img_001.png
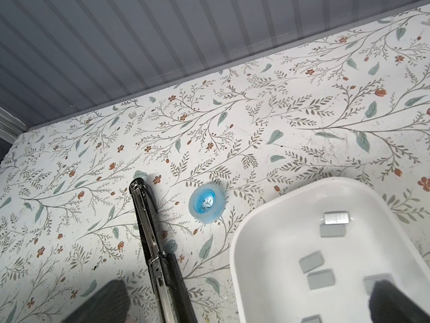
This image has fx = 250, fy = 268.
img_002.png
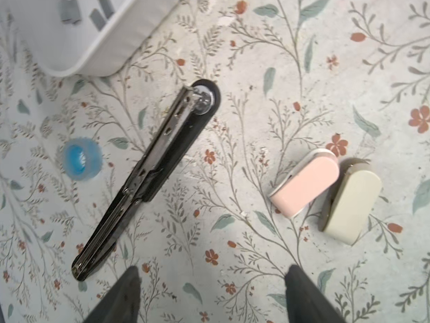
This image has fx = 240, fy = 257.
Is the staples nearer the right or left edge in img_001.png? right
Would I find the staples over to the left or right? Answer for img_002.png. left
